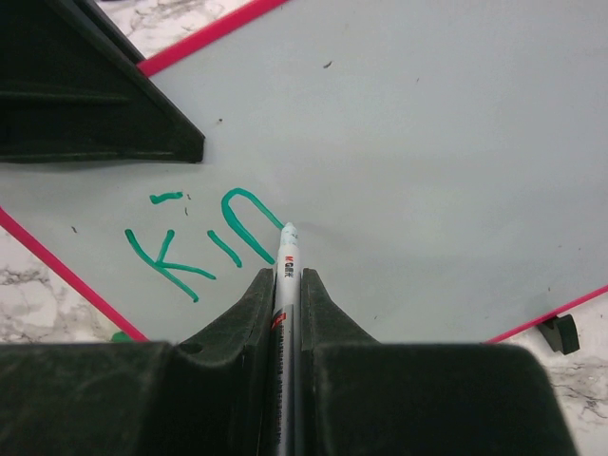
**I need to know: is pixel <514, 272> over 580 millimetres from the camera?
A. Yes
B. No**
B

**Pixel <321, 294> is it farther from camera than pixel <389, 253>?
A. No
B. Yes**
A

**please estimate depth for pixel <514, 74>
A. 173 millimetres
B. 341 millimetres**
A

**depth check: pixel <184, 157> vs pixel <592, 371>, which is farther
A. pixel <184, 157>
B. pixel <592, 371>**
B

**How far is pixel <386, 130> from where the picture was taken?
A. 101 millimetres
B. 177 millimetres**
B

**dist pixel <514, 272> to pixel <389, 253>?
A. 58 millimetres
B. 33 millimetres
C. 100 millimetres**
C

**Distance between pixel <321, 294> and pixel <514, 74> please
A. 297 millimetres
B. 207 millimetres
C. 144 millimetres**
C

